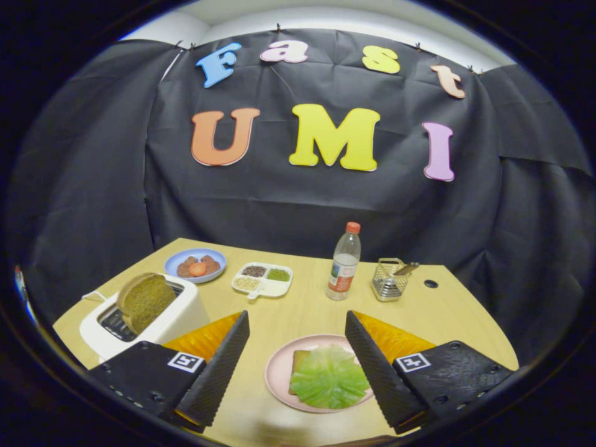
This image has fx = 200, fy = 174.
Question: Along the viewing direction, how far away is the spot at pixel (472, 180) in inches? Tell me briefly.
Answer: The camera is 25.1 inches from the spot at pixel (472, 180).

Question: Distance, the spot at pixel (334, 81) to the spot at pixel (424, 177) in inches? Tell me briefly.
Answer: About 24.8 inches.

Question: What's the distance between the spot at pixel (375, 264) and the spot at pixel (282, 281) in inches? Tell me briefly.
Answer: Around 14.9 inches.

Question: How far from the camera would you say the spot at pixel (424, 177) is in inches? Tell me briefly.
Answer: Around 27.9 inches.

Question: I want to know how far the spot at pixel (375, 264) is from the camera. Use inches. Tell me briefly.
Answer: About 27.8 inches from the camera.

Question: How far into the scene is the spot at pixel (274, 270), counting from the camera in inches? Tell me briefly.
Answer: The camera is 23.5 inches from the spot at pixel (274, 270).

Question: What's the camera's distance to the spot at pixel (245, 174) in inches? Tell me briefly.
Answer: The camera is 31.2 inches from the spot at pixel (245, 174).

